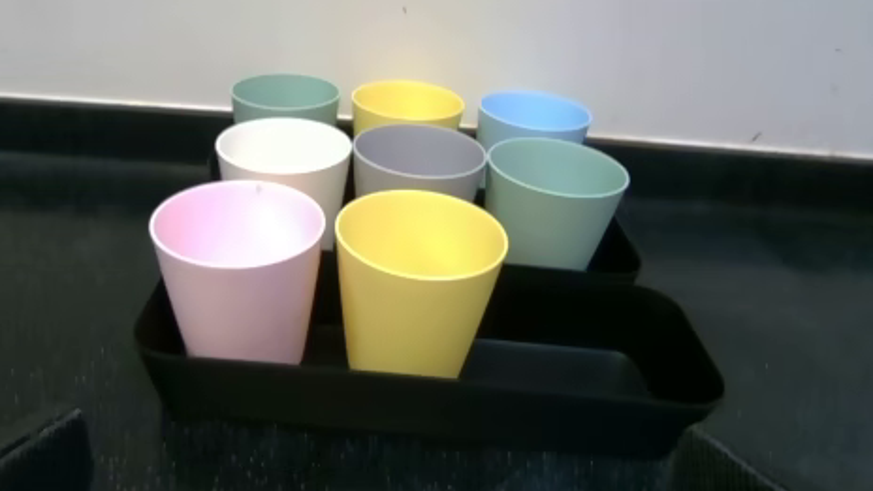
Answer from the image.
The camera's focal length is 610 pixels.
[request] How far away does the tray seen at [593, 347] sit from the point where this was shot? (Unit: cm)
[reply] The depth is 34.4 cm.
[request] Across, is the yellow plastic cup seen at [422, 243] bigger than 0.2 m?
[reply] no
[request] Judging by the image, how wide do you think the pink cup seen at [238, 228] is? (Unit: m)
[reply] Somewhere near 0.065 m.
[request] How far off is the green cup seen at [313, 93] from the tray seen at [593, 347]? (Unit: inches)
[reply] approx 10.4 in
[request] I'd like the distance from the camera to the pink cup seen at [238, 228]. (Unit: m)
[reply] About 0.294 m from the camera.
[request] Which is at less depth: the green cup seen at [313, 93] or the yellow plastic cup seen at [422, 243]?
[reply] I'd say the yellow plastic cup.
